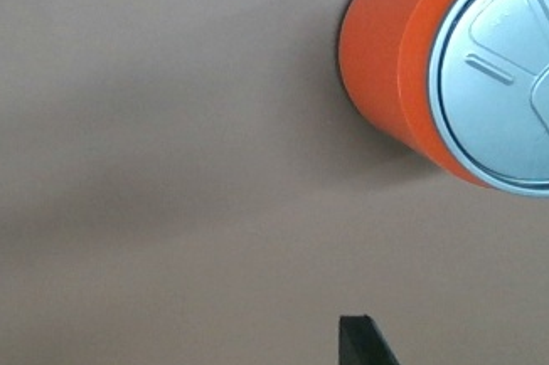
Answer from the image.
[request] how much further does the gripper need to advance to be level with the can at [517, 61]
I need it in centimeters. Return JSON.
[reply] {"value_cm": 26.7}
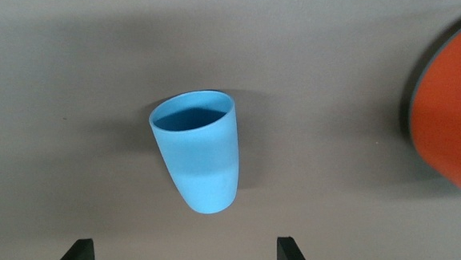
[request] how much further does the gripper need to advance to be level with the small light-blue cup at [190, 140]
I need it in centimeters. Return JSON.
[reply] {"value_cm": 10.2}
